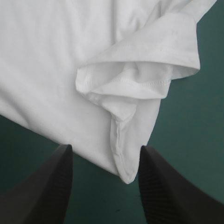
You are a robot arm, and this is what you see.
The direct distance between the folded sleeve at pixel (141, 79) and pixel (76, 127) works out to 9.5 centimetres.
The scene depth at pixel (138, 196) is 27.9 centimetres.
From the viewpoint of this photo, pixel (154, 68) is 27.8 centimetres away.
Of the two, pixel (76, 127) and pixel (49, 171), the one nearest the camera is pixel (49, 171).
Going straight from pixel (154, 68) to pixel (128, 182) covers 13.6 centimetres.
The folded sleeve at pixel (141, 79) has a depth from the camera of 26.9 centimetres.
